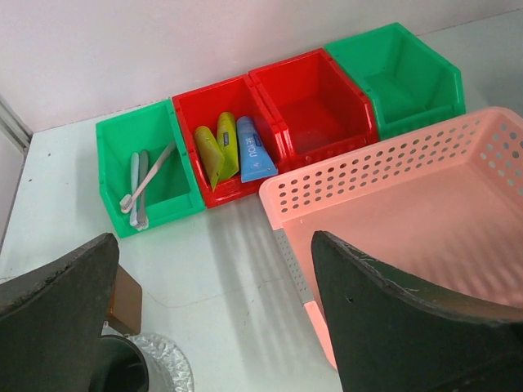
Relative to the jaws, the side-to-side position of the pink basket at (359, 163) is 6.6 inches to the right.
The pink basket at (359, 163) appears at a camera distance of 16.1 inches.
